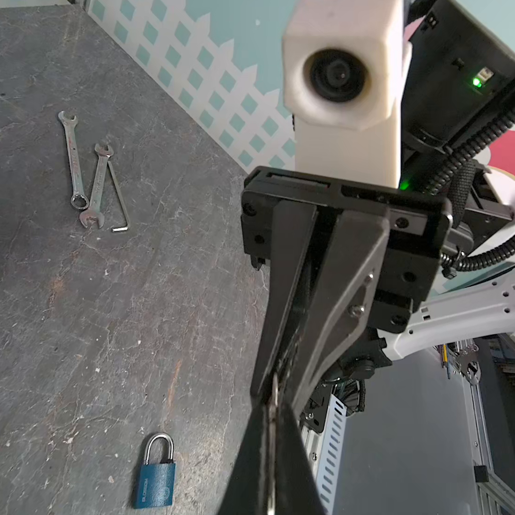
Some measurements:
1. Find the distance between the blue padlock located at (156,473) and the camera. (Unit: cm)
32.3
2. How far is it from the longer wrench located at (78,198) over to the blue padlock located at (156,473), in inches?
13.1
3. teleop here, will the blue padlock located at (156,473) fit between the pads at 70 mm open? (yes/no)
Yes
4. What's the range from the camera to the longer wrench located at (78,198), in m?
0.425
